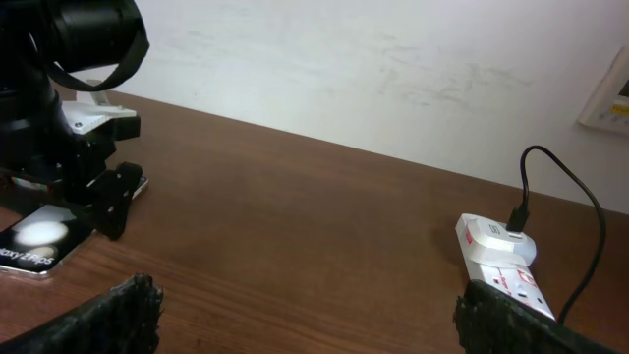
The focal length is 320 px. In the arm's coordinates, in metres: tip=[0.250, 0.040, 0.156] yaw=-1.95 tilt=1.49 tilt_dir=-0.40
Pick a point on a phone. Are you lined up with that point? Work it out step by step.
Phone: pixel (42, 239)
Where the gripper would land, going straight down: below the image
Gap right in the image ≈ -0.228 m
Gap up in the image ≈ 0.160 m
Image right, in the arm's axes = (cos(yaw), sin(yaw)) = (cos(-1.95), sin(-1.95)) = (-0.370, -0.929)
Image up, in the arm's axes = (-sin(yaw), cos(yaw)) = (0.929, -0.370)
Move = gap right · image right + gap up · image up = -0.228 · (-0.370, -0.929) + 0.160 · (0.929, -0.370) = (0.233, 0.153) m
Target = tip + move = (0.250, 0.040) + (0.233, 0.153) = (0.483, 0.193) m
Length of the move = √(0.233² + 0.153²) = 0.279 m
Lined up (within 0.02 m)? 0.279 ≥ 0.02, so no
